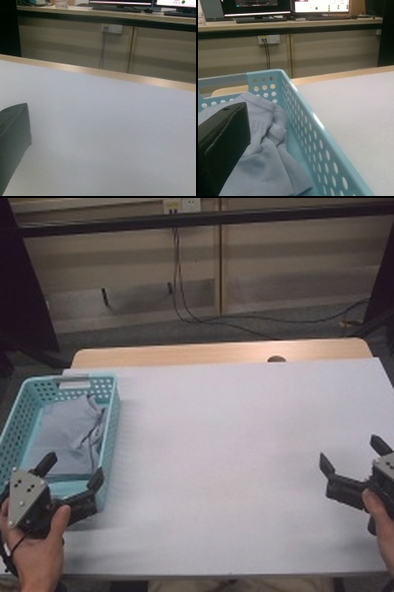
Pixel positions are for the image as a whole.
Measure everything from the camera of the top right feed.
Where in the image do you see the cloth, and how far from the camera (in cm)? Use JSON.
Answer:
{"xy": [270, 159], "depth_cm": 19.8}

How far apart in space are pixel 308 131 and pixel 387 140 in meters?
0.147

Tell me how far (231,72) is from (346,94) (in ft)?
3.925

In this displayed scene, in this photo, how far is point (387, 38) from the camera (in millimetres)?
1317

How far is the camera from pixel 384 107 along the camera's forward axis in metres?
0.350

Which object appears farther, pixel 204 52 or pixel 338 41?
pixel 338 41

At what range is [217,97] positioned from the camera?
1.057 feet

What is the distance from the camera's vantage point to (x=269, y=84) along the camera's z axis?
335 millimetres

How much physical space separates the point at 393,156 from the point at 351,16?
174.5cm

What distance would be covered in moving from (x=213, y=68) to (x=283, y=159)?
1.343 metres

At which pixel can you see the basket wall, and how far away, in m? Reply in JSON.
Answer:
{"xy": [311, 131], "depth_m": 0.192}

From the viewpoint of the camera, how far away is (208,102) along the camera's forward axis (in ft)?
1.055

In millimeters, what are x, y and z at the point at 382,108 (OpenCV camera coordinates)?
(179, 21, 348)

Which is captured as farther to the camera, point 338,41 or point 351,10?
point 351,10

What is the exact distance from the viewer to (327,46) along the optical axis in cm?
160.3

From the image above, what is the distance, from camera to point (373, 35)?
1.700 m

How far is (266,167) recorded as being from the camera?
0.196 metres

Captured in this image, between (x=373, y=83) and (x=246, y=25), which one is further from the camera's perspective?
(x=246, y=25)

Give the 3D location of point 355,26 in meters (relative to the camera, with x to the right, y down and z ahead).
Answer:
(0.429, -0.518, 1.244)
